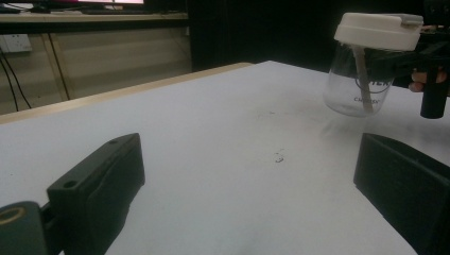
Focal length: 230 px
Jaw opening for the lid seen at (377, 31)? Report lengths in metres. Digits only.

0.033

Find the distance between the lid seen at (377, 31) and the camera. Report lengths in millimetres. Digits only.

233

